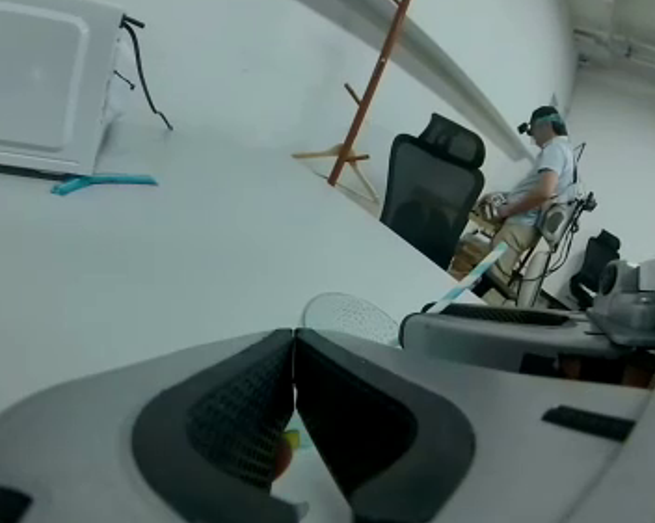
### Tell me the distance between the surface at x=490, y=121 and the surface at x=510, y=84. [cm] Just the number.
38.9

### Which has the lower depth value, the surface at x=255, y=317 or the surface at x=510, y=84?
surface at x=255, y=317

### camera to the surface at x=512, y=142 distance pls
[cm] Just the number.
252.5

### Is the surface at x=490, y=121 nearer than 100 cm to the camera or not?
No

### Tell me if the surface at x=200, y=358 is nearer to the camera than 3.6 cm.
No

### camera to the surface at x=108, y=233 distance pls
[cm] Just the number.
27.4

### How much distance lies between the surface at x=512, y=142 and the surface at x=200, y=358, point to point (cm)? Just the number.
336.9

